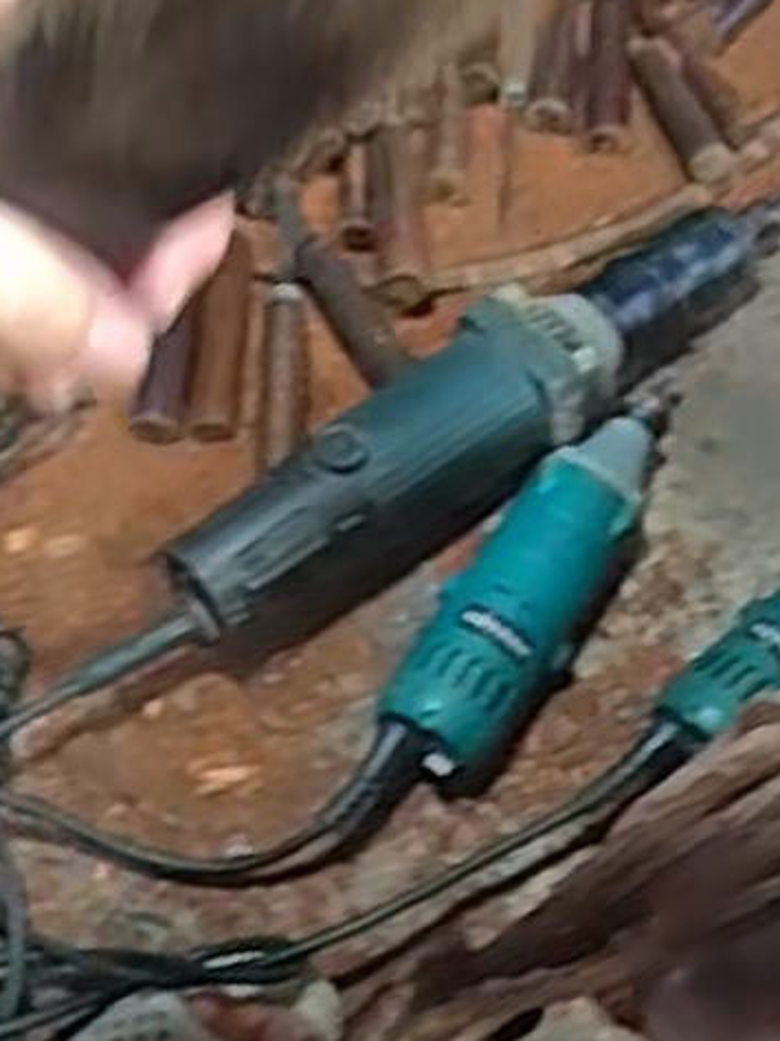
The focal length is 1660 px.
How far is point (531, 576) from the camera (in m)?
0.703
